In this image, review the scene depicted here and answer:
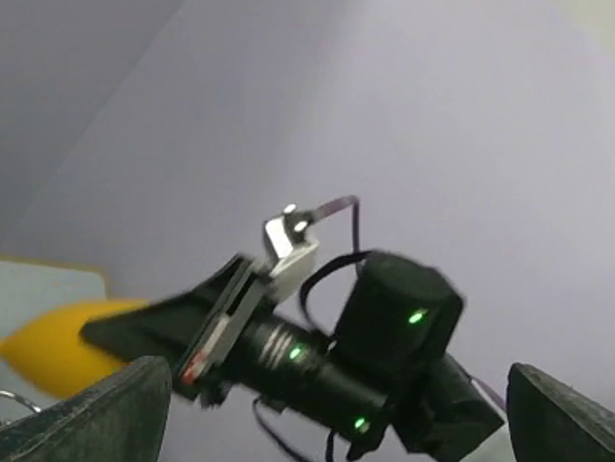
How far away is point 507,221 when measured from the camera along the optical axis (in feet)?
2.86

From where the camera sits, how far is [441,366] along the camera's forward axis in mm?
430

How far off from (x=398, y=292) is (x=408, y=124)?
0.57 metres

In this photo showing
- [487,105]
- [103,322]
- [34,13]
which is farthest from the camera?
[487,105]

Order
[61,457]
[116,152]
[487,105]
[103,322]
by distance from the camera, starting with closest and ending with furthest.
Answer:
[61,457] → [103,322] → [487,105] → [116,152]

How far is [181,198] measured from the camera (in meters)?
0.99

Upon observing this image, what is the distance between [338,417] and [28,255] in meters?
0.83

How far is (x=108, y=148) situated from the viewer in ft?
3.39

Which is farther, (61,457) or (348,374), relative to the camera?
(348,374)

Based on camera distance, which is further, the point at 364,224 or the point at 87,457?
the point at 364,224

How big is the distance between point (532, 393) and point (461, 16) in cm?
85.7

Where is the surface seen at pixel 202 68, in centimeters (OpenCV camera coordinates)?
(-15.8, -24.4, 98.9)

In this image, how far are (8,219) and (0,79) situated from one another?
29.1 centimetres

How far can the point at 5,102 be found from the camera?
2.917 feet

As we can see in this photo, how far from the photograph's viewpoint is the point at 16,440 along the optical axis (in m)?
0.09

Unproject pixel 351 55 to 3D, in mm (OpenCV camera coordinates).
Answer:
(65, -251, 930)

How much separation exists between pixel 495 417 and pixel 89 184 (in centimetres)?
80.7

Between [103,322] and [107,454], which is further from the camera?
[103,322]

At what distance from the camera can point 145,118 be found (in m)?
1.01

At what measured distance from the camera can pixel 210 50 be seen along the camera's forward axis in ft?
3.23

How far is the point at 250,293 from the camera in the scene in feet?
1.39

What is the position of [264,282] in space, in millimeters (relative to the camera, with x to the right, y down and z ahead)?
(-28, 35, 429)

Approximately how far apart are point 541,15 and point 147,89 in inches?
23.24
